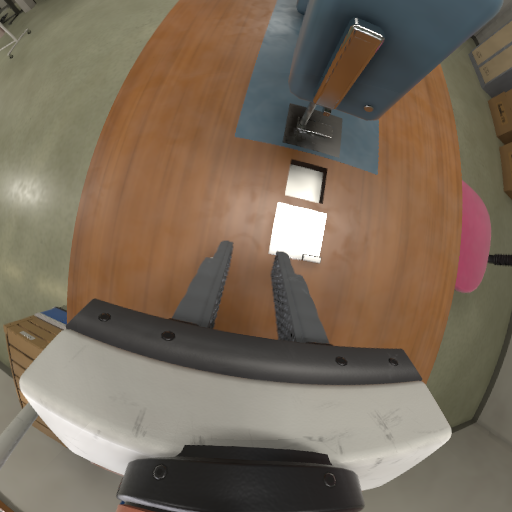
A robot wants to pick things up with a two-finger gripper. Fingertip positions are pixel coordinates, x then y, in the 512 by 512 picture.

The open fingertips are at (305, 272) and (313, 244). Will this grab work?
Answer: Yes

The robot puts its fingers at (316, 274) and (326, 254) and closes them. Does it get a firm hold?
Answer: No

